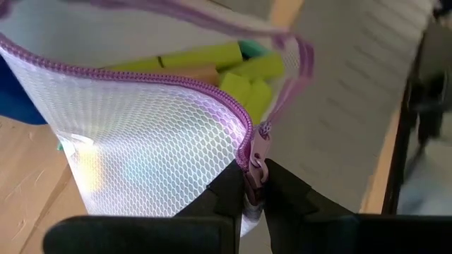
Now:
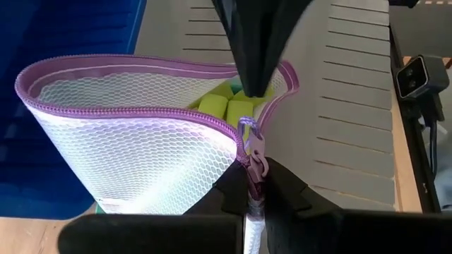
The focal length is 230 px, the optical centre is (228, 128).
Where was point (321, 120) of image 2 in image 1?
[329, 105]
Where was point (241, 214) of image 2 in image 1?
on the gripper
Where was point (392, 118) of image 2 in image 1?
[390, 125]
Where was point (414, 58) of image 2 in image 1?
[438, 74]
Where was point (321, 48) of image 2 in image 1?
[355, 30]
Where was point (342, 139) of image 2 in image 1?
[340, 130]
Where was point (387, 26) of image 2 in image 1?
[422, 31]
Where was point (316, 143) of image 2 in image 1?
[316, 126]
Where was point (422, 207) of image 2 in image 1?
[382, 211]
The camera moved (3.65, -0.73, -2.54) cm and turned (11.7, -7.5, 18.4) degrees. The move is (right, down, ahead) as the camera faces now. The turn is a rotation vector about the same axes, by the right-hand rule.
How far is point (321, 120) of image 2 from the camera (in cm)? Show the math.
In image 1: (329, 105)
Lens distortion: small
With the camera's turn undone = (329, 105) rotated by (-11.7, 7.5, -18.4) degrees = (359, 114)
Parallax in x = 359 - 321 = 38 px
Pixels from centre = 359 - 228 = 131 px
Depth = (focal length × move right - pixels from centre × move ahead) / parallax = (230 × 3.65 - 131 × (-2.54)) / 38 = (839.5 - (-332.74)) / 38 = 1172.24 / 38 = 30.8 cm
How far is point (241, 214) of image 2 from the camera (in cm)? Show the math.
In image 1: it moves with the camera, so can't triangulate
Depth ≈ 5.9 cm
